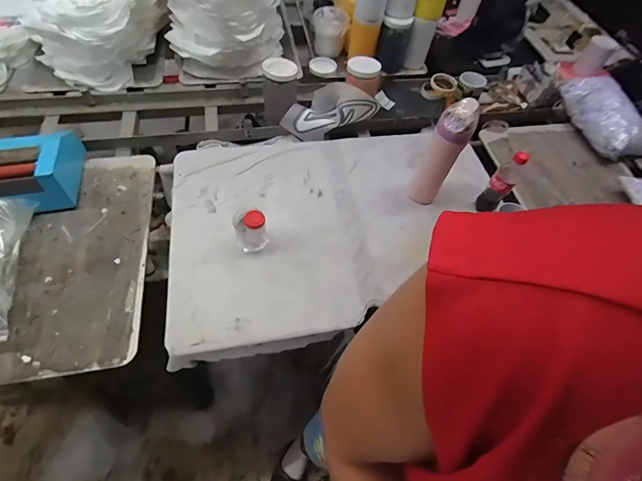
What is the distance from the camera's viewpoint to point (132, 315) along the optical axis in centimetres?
71.5

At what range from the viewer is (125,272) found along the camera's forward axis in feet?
2.519

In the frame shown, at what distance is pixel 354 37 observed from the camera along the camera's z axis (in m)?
1.187

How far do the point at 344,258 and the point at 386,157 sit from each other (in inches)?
14.15

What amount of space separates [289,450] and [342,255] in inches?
31.96

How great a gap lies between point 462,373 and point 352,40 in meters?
1.273

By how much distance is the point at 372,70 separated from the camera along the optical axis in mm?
969

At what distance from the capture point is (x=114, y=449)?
1.256 metres

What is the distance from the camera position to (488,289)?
6.14 inches

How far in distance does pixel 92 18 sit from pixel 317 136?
2.231 feet

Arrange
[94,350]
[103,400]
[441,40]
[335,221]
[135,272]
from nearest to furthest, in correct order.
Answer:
[94,350], [135,272], [335,221], [103,400], [441,40]

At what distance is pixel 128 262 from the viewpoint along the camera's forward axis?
780mm

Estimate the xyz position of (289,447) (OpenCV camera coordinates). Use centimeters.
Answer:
(-10.8, 71.9, 122.2)

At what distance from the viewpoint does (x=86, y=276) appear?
0.753 meters

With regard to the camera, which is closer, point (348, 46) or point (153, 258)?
point (348, 46)

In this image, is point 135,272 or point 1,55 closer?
point 135,272

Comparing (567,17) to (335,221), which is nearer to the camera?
(335,221)

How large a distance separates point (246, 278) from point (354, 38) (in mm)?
918

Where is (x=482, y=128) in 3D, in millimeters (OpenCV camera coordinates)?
(525, -364, 1141)

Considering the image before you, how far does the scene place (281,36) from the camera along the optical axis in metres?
1.177

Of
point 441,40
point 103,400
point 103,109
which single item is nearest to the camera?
point 103,109

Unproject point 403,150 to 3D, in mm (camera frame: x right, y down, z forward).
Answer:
(241, -265, 1031)

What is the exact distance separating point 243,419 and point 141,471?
1.228 ft
